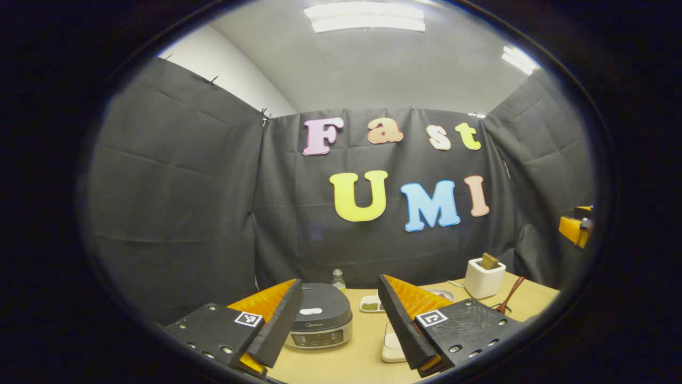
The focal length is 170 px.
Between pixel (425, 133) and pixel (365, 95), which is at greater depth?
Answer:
pixel (365, 95)
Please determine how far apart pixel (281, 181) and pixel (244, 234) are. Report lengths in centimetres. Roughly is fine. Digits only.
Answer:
47
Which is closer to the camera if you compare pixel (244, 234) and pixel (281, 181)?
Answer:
pixel (244, 234)
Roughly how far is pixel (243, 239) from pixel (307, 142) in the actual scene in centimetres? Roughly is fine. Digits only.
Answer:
87
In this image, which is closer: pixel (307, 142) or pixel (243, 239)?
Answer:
pixel (243, 239)
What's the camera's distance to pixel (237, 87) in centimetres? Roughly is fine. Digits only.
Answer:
138
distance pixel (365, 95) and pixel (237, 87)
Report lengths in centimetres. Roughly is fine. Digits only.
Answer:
216
